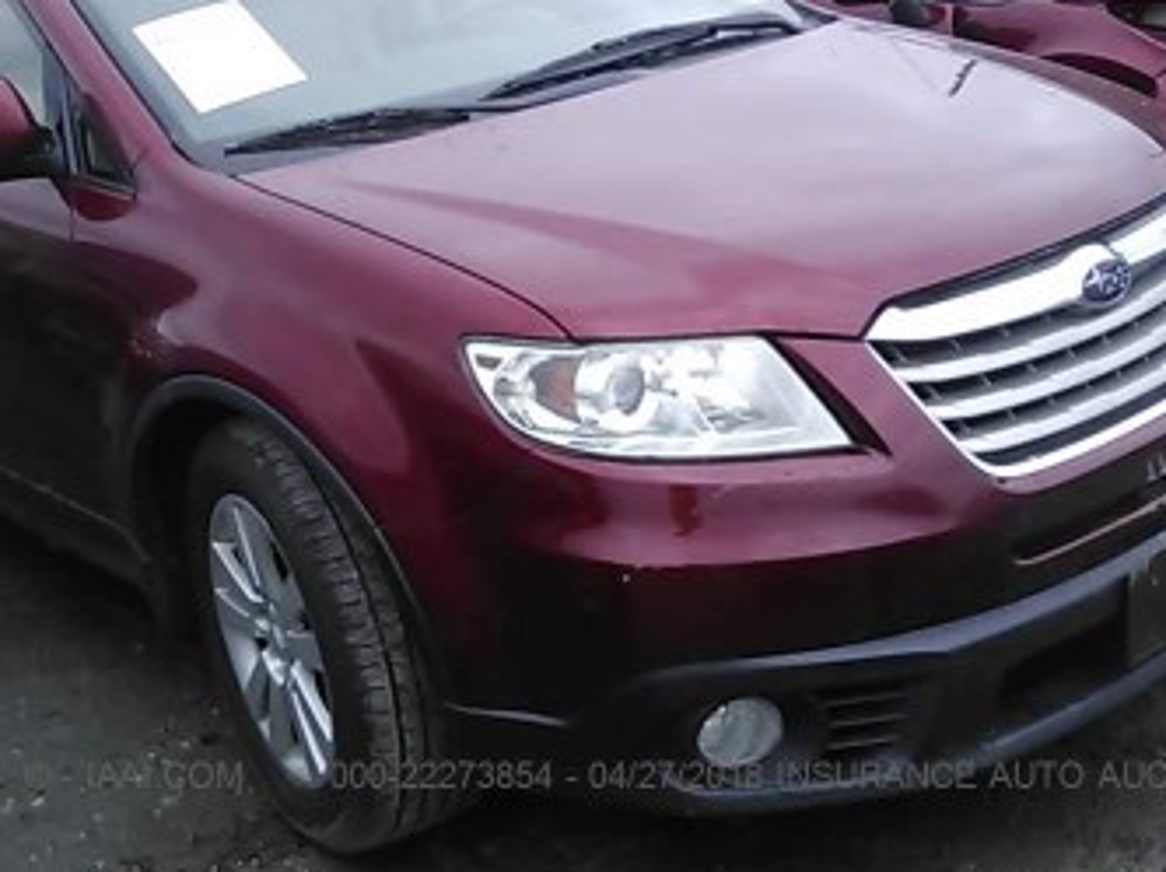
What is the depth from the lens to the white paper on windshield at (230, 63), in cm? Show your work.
Opposite edges: (133, 29), (306, 80)
Physical size across the line of sight: about 35.1 cm
Size in the image = sqrt((306 - 133)^2 + (80 - 29)^2) = 180 px
Focal length: about 1890 px
Distance = focal length * physical size / size in the image = 1890 * 35.1 / 180 = 368.6 cm
